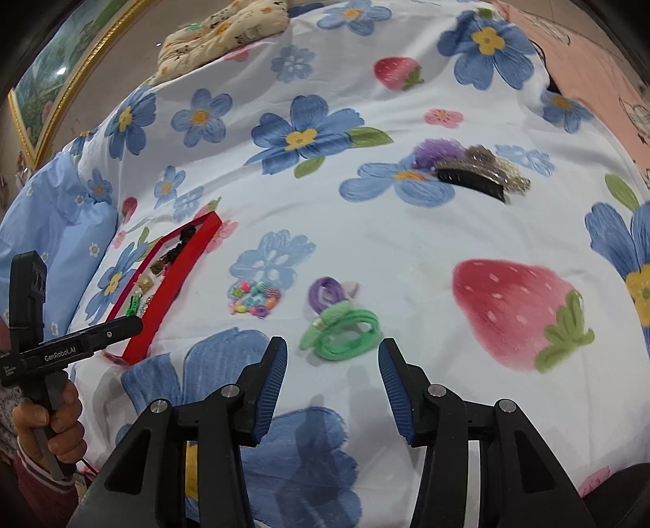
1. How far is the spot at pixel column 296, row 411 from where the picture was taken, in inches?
5.7 inches.
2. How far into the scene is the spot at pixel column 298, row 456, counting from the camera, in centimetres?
11.9 centimetres.
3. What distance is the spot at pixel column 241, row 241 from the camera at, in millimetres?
332 millimetres.
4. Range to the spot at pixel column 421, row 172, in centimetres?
30.4 centimetres.
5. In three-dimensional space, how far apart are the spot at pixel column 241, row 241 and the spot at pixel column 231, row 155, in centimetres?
36.9 centimetres.
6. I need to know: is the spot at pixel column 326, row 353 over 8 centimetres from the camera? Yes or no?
Yes.
